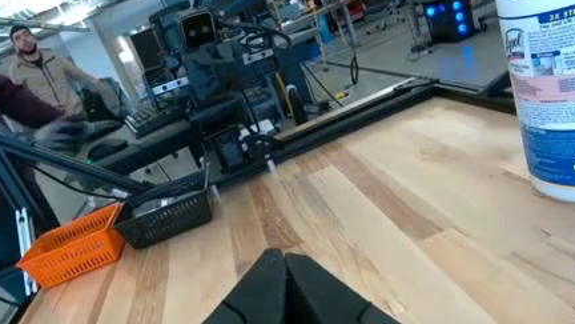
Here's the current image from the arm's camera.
[INFO] the spot at (191,183) vs the spot at (171,231) closest: spot at (171,231)
[INFO] 3D distance between the spot at (44,192) and the spot at (542,127) (cm): 75
[INFO] d(the spot at (171,231), the spot at (511,158)) (cm): 45
[INFO] closer to viewer the spot at (44,192) vs the spot at (542,127): spot at (542,127)
